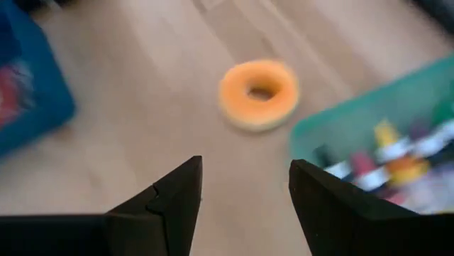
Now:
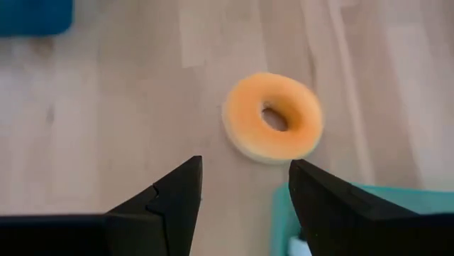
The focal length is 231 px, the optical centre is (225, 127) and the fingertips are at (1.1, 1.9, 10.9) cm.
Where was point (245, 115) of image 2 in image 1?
[239, 102]
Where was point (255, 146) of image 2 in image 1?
[255, 119]
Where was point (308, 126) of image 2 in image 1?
[286, 86]
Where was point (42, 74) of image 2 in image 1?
[71, 151]
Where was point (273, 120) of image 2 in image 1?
[260, 95]
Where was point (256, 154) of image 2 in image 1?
[259, 124]
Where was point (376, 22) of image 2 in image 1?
out of view
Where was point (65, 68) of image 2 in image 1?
[87, 138]
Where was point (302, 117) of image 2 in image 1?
[278, 83]
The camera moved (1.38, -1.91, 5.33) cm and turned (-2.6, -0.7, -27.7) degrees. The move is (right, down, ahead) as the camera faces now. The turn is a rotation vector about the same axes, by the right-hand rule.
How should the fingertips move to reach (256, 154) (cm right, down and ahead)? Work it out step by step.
In image 1: (259, 124)
Lens distortion: small
Corrected for the turn = (259, 124) rotated by (2.6, 0.7, 27.7) degrees = (262, 131)
Disparity in y = 131 - 154 = -23 px
Pixels from centre = 131 - 127 = 4 px
Depth = (focal length * move down - pixels from centre * move ahead) / disparity = (231 * (-1.91) - 4 * 5.33) / (-23) = (-441.21 - 21.32) / (-23) = -462.53 / (-23) = 20.1 cm
Right of the camera = (x - centre x) * depth / focal length = (256 - 225) * 20.1 / 231 = 2.7 cm
Down from the camera = (y - centre y) * depth / focal length = (154 - 127) * 20.1 / 231 = 2.3 cm
From the fingertips = (right, down, depth) - fingertips = (2.7, 2.3, 20.1) - (1.1, 1.9, 10.9) = (1.6, 0.4, 9.2) cm
Between the fingers? no
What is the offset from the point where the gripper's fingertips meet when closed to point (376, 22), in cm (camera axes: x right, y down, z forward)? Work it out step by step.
In image 1: out of view, so can't triangulate
Depth ~ 26.6 cm
Right of the camera ~ 17.6 cm
Down from the camera ~ -12.2 cm
From the fingertips = (right, down, depth) - fingertips = (17.6, -12.2, 26.6) - (1.1, 1.9, 10.9) = (16.5, -14.1, 15.7) cm
Between the fingers? no
